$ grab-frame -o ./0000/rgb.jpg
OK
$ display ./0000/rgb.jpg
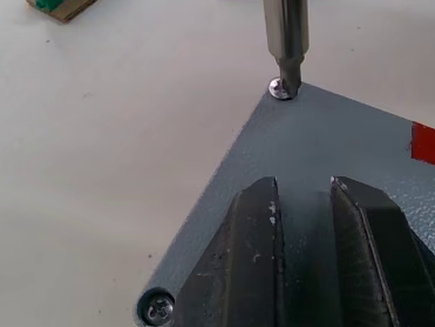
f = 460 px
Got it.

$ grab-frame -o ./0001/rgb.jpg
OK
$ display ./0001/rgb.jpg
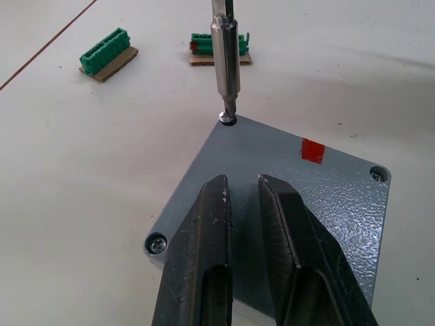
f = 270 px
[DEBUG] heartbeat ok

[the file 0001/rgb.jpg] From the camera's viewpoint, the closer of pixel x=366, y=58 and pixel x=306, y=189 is pixel x=306, y=189.
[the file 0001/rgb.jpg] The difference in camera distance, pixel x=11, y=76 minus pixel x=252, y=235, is 127 mm.
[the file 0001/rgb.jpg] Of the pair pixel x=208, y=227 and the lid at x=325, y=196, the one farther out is the lid at x=325, y=196.
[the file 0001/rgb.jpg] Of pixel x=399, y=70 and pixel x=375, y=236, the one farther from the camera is pixel x=399, y=70.
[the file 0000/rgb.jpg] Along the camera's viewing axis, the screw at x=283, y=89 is 117 mm out.
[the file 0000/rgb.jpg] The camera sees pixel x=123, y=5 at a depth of 226 mm.
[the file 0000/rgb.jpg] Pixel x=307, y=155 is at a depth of 108 mm.
